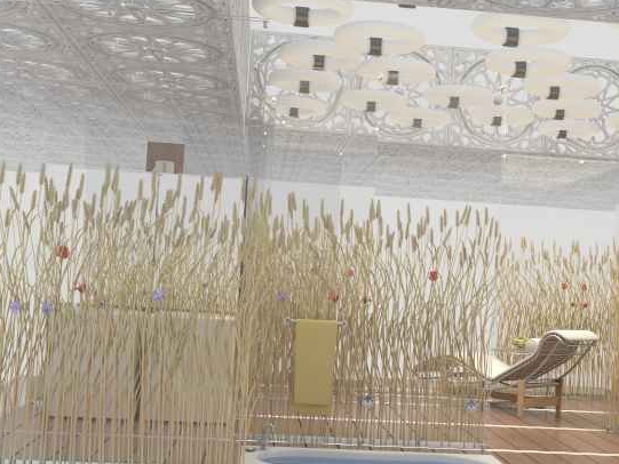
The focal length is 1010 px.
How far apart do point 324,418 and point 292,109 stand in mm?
2159

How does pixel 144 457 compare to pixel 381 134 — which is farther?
pixel 381 134

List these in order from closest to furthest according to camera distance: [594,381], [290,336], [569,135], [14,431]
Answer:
[14,431] → [290,336] → [594,381] → [569,135]

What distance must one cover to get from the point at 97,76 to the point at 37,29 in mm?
415

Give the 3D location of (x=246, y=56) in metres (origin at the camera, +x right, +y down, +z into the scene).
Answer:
(-0.35, -0.99, 5.82)

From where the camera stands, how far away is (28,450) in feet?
18.6

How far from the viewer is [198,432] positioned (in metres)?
5.72

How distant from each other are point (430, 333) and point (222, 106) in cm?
232

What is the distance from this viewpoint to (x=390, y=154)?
279 inches

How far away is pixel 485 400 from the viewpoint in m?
6.81

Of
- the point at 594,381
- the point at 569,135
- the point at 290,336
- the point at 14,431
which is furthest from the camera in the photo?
the point at 569,135

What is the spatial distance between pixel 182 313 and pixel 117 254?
490mm

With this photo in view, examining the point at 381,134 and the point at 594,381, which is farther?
the point at 594,381

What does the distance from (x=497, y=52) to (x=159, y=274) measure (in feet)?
12.7

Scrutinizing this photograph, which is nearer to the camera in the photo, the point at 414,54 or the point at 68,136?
the point at 68,136

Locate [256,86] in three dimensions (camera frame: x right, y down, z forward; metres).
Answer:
(-0.30, -0.83, 5.81)

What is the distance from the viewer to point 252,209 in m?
5.78

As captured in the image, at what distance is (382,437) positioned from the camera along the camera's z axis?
7.01m

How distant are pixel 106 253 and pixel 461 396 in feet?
8.86

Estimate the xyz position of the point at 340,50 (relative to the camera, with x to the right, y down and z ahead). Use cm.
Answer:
(26, -150, 846)

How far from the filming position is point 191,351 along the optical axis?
5.74 meters

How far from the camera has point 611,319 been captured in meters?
8.46

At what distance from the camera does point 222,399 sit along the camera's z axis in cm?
573
